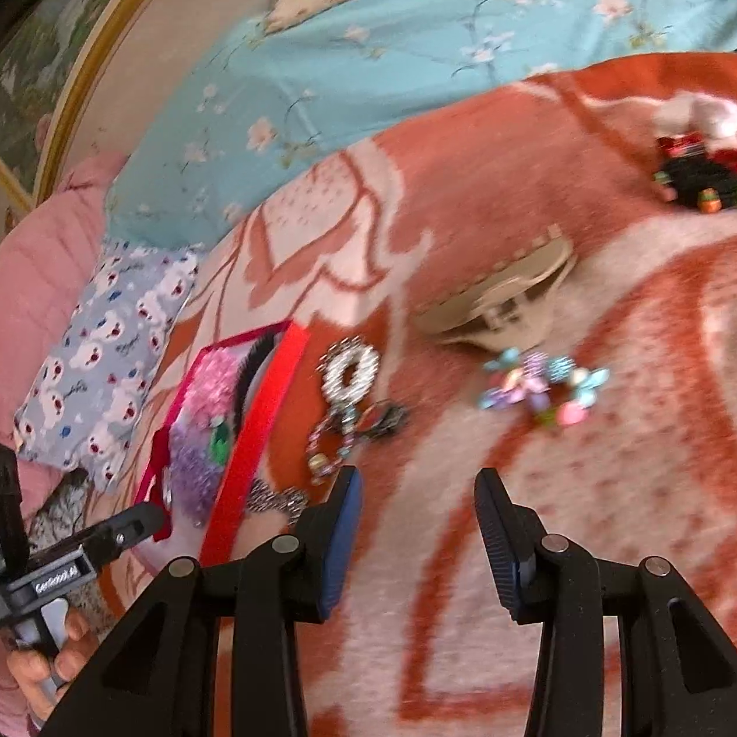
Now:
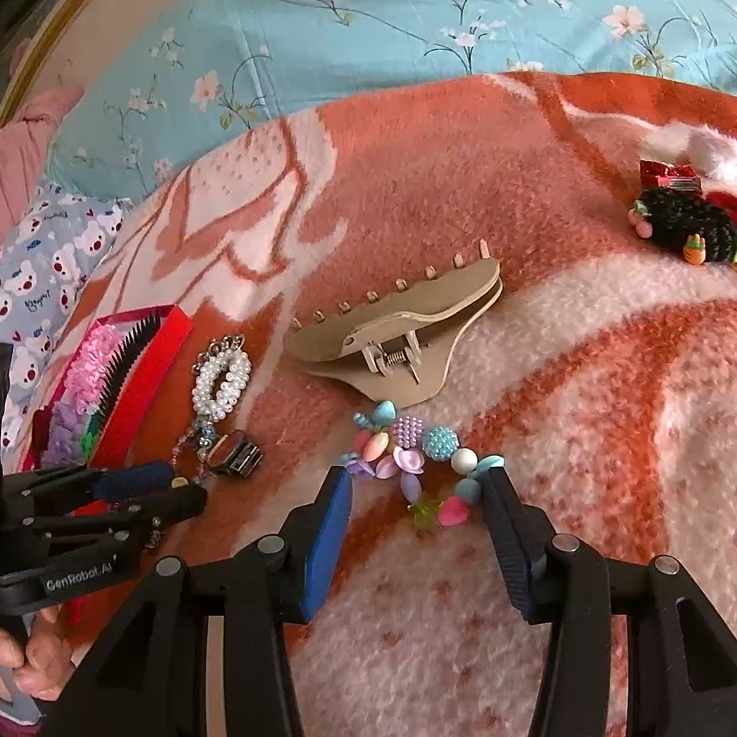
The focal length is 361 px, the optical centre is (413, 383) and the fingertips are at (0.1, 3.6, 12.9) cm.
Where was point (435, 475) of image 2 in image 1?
[556, 390]
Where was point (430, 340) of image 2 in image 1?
[532, 300]
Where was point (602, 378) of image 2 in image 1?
[656, 306]
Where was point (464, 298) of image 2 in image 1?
[551, 266]
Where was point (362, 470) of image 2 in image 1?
[500, 398]
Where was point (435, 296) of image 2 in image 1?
[529, 268]
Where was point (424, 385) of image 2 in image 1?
[535, 332]
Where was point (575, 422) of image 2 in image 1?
[644, 336]
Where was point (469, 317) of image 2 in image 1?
[554, 281]
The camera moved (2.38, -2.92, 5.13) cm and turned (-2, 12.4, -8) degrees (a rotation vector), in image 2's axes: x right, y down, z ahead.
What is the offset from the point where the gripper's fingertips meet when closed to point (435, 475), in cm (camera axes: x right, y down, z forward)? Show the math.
Match in image 1: (556, 390)
Lens distortion: small
Without the rotation = (556, 390) rotated by (2, -12.4, 8) degrees = (470, 391)
Disparity in y = 391 − 475 = -84 px
Pixels from centre = 391 − 383 = 8 px
Depth = (focal length × move down − pixels from centre × move ahead) / disparity = (361 × (-2.92) − 8 × 5.13) / (-84) = (-1054.12 − 41.04) / (-84) = -1095.16 / (-84) = 13.0 cm
Right of the camera = (x − centre x) × depth / focal length = (435 − 413) × 13.0 / 361 = 0.8 cm
Down from the camera = (y − centre y) × depth / focal length = (475 − 383) × 13.0 / 361 = 3.3 cm
Offset = (right, down, depth) − fingertips = (0.8, 3.3, 13.0) − (0.1, 3.6, 12.9) = (0.7, -0.3, 0.1) cm
Is that point where the fingertips would close? yes
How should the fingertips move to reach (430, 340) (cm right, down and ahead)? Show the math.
Match in image 1: (532, 300)
Lens distortion: too large to triangulate
Depth ≈ 14.8 cm
Right of the camera = (x − centre x) × depth / focal length = (430 − 413) × 14.8 / 361 = 0.7 cm
Down from the camera = (y − centre y) × depth / focal length = (340 − 383) × 14.8 / 361 = -1.8 cm
Offset = (right, down, depth) − fingertips = (0.7, -1.8, 14.8) − (0.1, 3.6, 12.9) = (0.6, -5.4, 1.9) cm
Is that point where the fingertips would close? no
